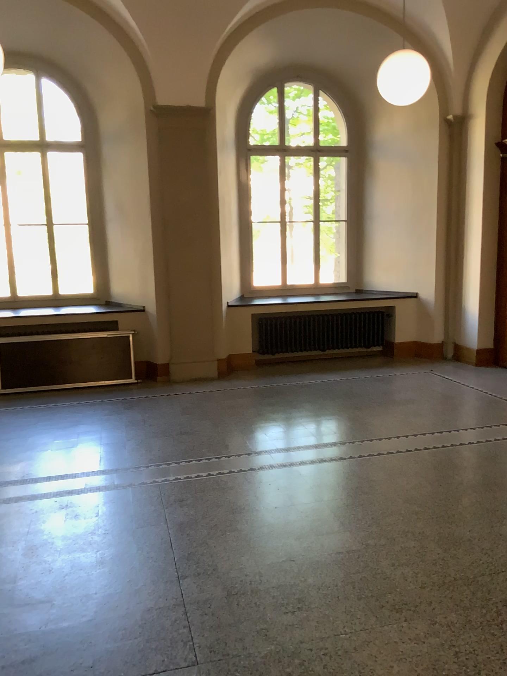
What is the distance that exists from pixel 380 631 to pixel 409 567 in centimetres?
52

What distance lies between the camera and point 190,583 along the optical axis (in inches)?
108

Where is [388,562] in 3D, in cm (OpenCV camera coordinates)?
(70, 119, 288)

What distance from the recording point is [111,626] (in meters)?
2.45

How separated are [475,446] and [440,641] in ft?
7.72

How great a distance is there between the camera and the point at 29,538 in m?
3.21

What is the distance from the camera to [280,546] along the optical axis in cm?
305

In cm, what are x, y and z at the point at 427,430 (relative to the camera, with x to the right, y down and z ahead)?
(151, 86, 484)

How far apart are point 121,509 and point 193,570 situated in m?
0.87

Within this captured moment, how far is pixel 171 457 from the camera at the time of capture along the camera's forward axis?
444 centimetres

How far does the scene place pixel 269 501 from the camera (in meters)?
3.60

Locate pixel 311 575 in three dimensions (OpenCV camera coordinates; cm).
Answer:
(29, 121, 278)

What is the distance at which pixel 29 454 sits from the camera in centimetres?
448

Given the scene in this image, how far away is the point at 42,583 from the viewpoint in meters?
2.78

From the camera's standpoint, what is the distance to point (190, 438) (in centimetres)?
487
